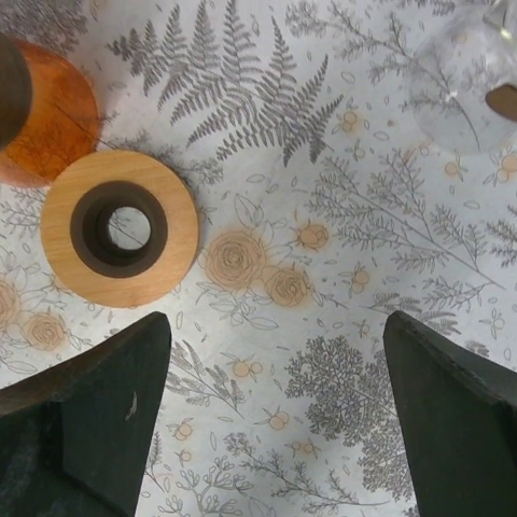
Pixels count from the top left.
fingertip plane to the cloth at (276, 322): 9.8 cm
